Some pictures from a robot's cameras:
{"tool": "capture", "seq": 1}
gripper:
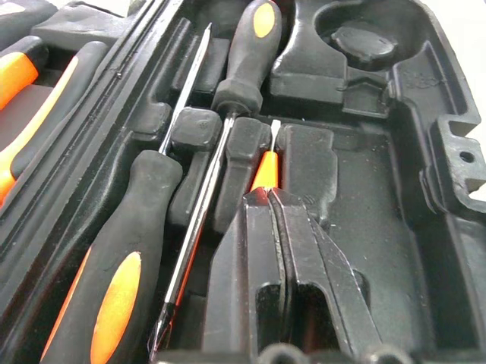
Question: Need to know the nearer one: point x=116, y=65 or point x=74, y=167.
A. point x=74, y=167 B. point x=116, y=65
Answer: A. point x=74, y=167

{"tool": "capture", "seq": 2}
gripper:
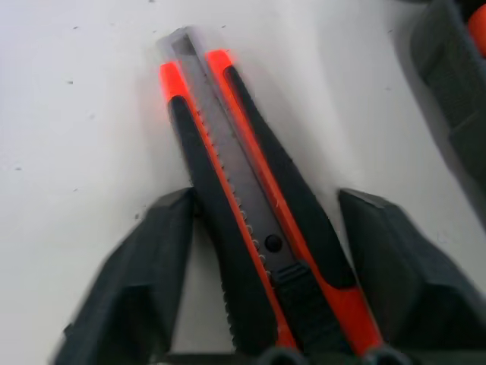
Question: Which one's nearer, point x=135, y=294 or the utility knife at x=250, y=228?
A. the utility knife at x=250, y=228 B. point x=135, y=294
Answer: B. point x=135, y=294

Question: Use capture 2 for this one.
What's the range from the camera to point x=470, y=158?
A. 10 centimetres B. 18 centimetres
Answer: A. 10 centimetres

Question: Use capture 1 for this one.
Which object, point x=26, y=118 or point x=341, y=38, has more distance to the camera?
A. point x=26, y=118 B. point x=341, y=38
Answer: B. point x=341, y=38

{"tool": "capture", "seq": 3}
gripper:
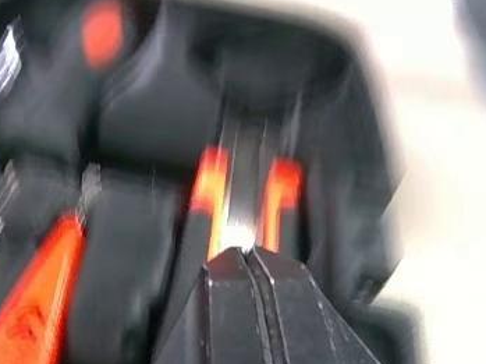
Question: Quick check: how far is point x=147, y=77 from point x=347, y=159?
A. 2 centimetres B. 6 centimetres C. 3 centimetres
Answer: B. 6 centimetres

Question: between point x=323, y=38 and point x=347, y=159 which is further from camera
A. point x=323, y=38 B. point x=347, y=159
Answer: A. point x=323, y=38

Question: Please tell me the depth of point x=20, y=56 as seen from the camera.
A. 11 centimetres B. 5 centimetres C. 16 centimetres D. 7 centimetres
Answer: C. 16 centimetres

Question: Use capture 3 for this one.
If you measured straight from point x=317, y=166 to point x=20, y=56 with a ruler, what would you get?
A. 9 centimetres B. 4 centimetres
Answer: A. 9 centimetres

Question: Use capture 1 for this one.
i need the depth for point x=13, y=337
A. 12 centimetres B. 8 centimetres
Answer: B. 8 centimetres

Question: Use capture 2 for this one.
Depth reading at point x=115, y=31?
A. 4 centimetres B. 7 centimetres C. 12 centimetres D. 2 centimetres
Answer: C. 12 centimetres

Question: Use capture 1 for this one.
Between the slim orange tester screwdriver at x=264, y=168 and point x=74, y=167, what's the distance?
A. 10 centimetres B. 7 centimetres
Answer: B. 7 centimetres

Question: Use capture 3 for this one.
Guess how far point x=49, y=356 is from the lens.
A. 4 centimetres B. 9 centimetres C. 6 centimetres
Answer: B. 9 centimetres

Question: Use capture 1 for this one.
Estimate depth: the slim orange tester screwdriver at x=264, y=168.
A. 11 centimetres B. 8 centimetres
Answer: A. 11 centimetres

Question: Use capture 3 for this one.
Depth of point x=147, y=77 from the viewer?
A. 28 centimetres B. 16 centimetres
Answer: B. 16 centimetres

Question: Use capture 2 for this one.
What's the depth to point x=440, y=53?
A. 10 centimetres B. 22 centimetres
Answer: A. 10 centimetres

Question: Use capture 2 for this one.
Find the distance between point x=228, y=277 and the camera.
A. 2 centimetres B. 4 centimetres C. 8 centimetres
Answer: C. 8 centimetres

